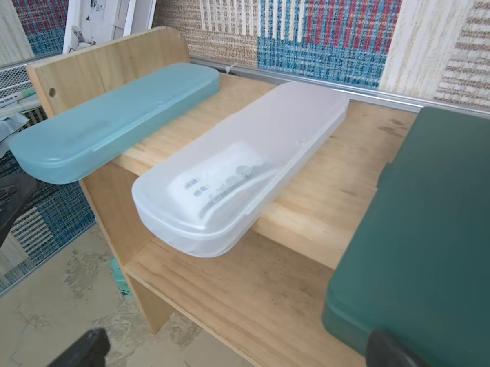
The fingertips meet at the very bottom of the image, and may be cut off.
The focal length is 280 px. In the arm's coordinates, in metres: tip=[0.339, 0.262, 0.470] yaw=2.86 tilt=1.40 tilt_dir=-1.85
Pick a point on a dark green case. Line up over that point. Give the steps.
Dark green case: at (444, 245)
Going straight down, the gripper lands at: (238, 348)
Gap right in the picture ≈ 0.093 m
Gap up in the picture ≈ 0.042 m
Picture right, in the arm's axes = (cos(yaw), sin(yaw)) = (cos(2.86), sin(2.86)) = (-0.961, 0.278)
Picture up, in the arm's axes = (-sin(yaw), cos(yaw)) = (-0.278, -0.961)
Move = gap right × picture right + gap up × picture up = 0.093 × (-0.961, 0.278) + 0.042 × (-0.278, -0.961) = (-0.101, -0.015) m
Target = tip + move = (0.339, 0.262) + (-0.101, -0.015) = (0.238, 0.247) m
Distance to move = √((-0.101)² + (-0.015)²) = 0.102 m
Already lined up (within 0.02 m)? 0.102 ≥ 0.02, so no
